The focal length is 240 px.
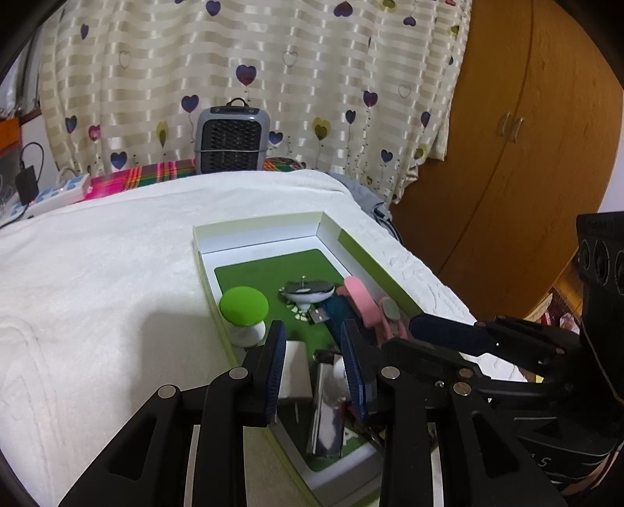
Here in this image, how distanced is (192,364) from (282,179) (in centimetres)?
29.7

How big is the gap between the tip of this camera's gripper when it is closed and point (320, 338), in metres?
0.059

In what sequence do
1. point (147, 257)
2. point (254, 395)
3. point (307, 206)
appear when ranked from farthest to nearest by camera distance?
point (307, 206) > point (147, 257) > point (254, 395)

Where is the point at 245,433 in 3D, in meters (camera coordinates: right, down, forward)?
(-0.041, 0.105, 0.118)

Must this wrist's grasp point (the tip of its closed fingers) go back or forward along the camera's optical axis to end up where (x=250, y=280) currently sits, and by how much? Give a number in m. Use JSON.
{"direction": "forward", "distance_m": 0.082}

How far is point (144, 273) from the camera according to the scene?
189 millimetres

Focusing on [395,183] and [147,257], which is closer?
[147,257]

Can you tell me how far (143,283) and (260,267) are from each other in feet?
0.381

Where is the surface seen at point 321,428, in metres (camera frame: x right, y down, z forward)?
(0.007, 0.100, 0.122)

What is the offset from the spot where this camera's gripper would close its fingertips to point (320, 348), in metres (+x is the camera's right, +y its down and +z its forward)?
(0.008, 0.030, 0.046)

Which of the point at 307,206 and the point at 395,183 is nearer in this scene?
the point at 307,206

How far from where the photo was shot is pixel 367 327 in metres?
0.182

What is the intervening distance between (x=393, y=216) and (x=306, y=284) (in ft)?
3.225

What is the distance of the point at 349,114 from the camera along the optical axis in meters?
0.628

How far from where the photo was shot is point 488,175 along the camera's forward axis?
0.631 metres

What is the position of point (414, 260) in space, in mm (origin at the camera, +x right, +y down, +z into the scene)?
(140, -6, 303)

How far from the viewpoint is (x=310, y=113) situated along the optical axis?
642 millimetres

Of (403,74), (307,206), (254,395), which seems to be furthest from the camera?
(403,74)

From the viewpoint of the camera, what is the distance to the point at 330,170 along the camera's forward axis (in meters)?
0.773

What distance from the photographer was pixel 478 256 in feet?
2.419

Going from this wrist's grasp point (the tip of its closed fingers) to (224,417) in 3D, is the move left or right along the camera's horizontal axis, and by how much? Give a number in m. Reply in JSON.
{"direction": "left", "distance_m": 0.024}

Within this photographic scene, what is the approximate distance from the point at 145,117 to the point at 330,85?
0.528 m

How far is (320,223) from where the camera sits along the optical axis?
0.278 metres

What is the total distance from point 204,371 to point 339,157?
756 mm

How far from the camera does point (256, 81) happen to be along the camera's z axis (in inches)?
20.07

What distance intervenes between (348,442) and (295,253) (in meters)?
0.188

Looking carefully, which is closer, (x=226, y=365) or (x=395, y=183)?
(x=226, y=365)
